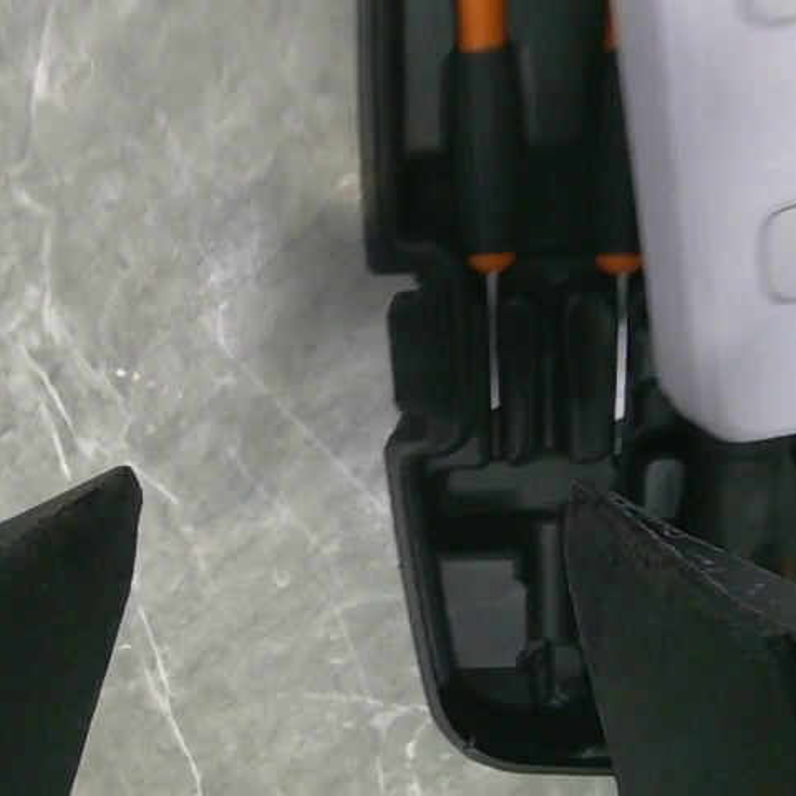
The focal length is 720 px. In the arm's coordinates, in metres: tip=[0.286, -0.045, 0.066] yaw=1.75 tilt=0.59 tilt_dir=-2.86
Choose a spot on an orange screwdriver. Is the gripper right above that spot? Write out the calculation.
Orange screwdriver: pixel (483, 90)
Where the gripper would land: (373, 405)
Error right in the image: about 0.024 m
Error up in the image: about 0.079 m
Image right, in the arm's axes = (cos(yaw), sin(yaw)) = (cos(1.75), sin(1.75)) = (-0.178, 0.984)
Image up, in the arm's axes = (-sin(yaw), cos(yaw)) = (-0.984, -0.178)
Move = error right * image right + error up * image up = 0.024 * (-0.178, 0.984) + 0.079 * (-0.984, -0.178) = (-0.082, 0.010) m
New position = tip + move = (0.286, -0.045) + (-0.082, 0.010) = (0.204, -0.035) m
Distance to move = sqrt((-0.082)^2 + 0.010^2) = 0.083 m
Lined up (within 0.02 m)? 0.083 >= 0.02, so no
